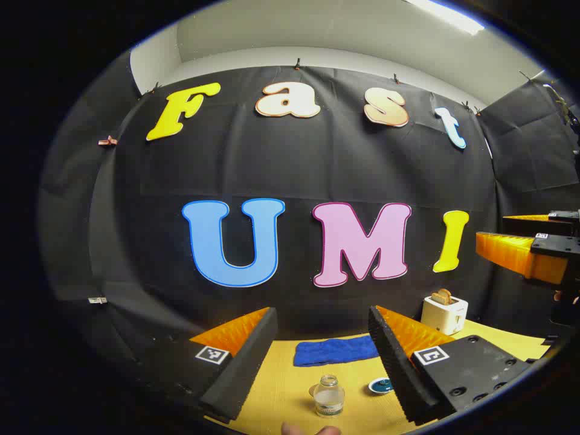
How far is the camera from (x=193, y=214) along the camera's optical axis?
0.567 m

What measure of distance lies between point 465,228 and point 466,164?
35.2 cm

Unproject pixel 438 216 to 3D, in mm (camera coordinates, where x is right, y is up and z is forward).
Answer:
(566, 7, 581)

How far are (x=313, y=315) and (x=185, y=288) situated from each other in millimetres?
474

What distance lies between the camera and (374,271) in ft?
1.913

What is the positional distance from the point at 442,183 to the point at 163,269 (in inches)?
44.88

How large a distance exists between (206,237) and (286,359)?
0.564 meters

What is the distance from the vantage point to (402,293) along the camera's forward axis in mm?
604

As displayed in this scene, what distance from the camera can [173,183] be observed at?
1.908 feet

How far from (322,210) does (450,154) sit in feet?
2.185

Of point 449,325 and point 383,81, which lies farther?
point 383,81

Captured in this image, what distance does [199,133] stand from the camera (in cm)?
60.3

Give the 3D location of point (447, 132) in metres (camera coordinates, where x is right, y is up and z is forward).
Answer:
(0.728, 0.481, 0.602)

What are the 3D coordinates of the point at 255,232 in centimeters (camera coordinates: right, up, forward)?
(-10.3, -5.0, 57.1)

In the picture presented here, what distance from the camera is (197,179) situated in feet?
1.916

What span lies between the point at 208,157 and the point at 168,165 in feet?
0.563

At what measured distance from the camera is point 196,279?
1.904ft

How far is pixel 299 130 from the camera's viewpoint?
610 mm

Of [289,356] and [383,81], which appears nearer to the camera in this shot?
[289,356]

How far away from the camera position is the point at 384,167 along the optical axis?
596 mm
